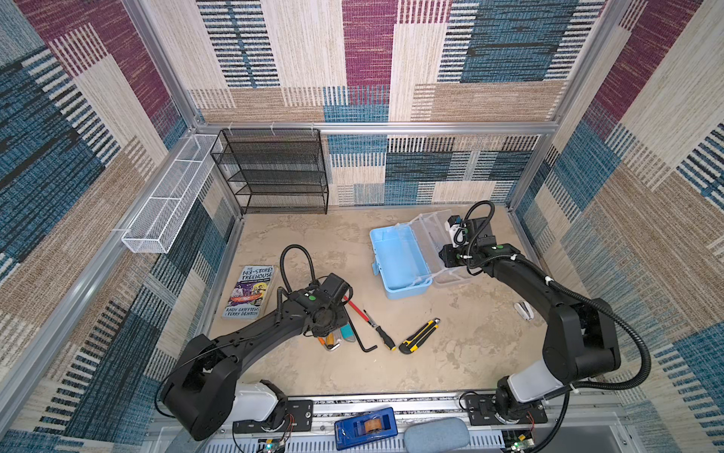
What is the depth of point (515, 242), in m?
1.12
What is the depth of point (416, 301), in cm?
94.5
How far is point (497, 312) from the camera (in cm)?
93.3
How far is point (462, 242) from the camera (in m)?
0.81
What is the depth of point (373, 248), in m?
1.01
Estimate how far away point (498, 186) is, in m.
1.21
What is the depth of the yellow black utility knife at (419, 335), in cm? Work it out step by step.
Real size ≈ 16.4 cm
Endpoints: (401, 353), (437, 317)
Apparent size = √((437 − 401)² + (353 − 317)²) = 51 px
Focal length ≈ 290 px
Distance = focal length × real size ÷ apparent size = 290 × 16.4 ÷ 51 = 93.3 cm
